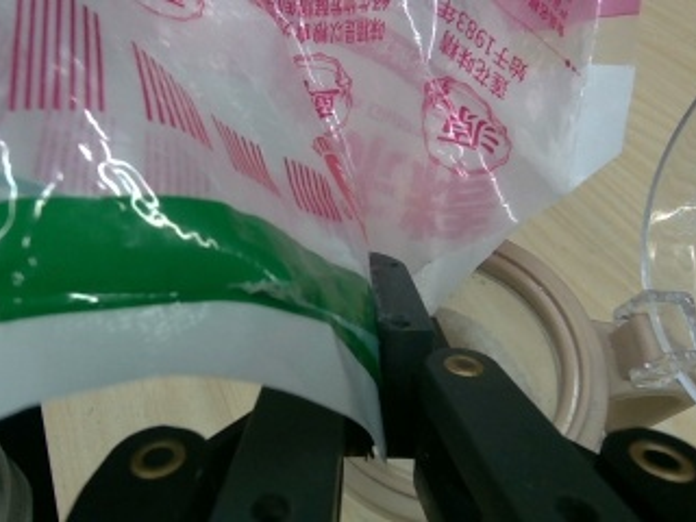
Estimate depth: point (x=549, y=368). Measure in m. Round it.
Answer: about 0.12 m
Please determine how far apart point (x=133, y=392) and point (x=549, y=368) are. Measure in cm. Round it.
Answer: about 17 cm
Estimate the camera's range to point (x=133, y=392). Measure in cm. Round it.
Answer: about 21 cm
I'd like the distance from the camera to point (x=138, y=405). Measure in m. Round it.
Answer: about 0.21 m
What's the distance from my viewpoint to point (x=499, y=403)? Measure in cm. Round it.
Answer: about 6 cm
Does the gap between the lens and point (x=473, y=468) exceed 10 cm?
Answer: no
